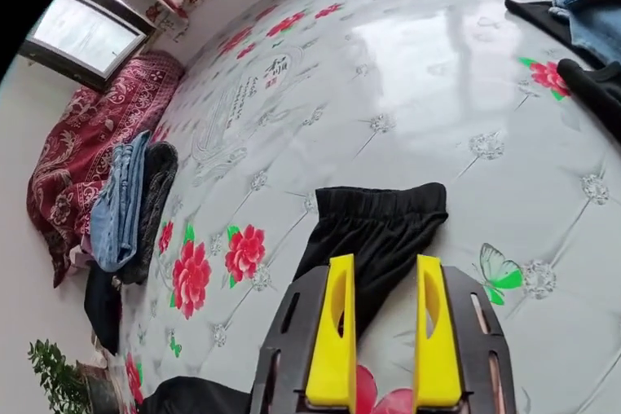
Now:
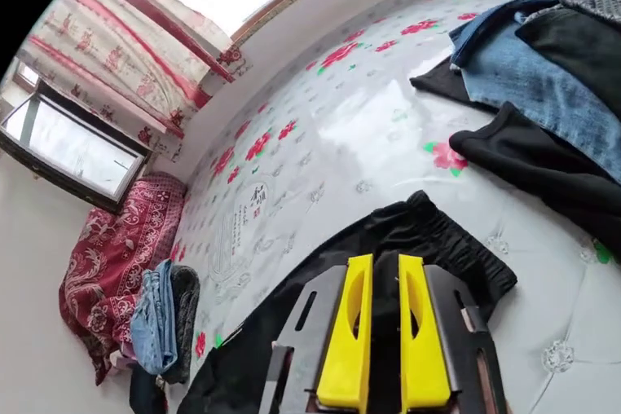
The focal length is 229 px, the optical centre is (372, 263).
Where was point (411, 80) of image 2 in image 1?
[506, 0]
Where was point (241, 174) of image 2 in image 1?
[257, 49]
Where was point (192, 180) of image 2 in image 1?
[193, 62]
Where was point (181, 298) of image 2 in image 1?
[152, 179]
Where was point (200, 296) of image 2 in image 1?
[175, 178]
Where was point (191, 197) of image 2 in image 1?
[187, 78]
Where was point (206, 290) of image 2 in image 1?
[184, 171]
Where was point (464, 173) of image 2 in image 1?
[566, 100]
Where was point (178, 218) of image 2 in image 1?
[168, 100]
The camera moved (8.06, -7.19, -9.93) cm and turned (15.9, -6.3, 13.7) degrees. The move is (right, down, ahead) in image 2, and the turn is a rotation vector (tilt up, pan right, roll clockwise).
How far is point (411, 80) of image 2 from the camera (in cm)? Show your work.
Same point in image 1: (506, 0)
Lens distortion: too large to triangulate
Estimated depth ≈ 42.1 cm
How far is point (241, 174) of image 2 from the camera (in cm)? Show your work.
Same point in image 1: (257, 49)
Lens distortion: too large to triangulate
Estimated depth ≈ 79.1 cm
